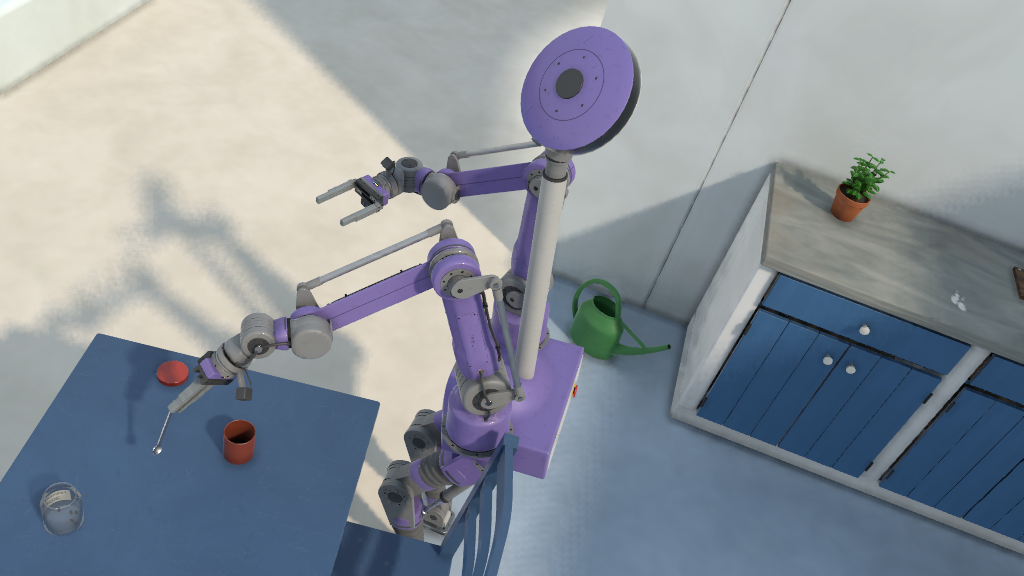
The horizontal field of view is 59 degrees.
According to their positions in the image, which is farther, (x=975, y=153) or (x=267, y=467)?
(x=975, y=153)

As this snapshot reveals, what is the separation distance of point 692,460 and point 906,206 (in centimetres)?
119.8

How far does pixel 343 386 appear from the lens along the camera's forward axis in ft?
10.42

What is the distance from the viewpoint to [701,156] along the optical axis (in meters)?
3.35

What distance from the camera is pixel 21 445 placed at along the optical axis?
8.925 feet

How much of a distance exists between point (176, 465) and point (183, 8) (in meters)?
3.46

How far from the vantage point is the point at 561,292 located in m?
3.81

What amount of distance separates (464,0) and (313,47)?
1218 mm

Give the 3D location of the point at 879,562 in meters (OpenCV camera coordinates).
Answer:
(1.298, 0.969, 3.183)

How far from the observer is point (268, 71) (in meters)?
4.48

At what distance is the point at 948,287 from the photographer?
2941 mm

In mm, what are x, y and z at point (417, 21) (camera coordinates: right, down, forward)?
(-547, -1544, 5221)

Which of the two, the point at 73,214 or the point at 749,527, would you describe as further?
the point at 73,214

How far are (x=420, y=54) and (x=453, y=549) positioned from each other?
3.35m

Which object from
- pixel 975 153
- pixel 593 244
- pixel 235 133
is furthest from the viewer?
pixel 235 133

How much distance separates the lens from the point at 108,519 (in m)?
1.84

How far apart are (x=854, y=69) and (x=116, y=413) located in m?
2.46

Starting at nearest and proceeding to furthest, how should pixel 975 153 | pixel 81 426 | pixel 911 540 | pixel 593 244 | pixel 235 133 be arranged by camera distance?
pixel 81 426, pixel 975 153, pixel 911 540, pixel 593 244, pixel 235 133

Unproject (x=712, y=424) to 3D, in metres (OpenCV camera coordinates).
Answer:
(0.757, 0.515, 3.401)

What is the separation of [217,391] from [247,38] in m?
3.03

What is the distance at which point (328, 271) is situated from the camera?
3570 millimetres

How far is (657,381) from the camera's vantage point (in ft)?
11.71

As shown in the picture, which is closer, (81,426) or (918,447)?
(81,426)
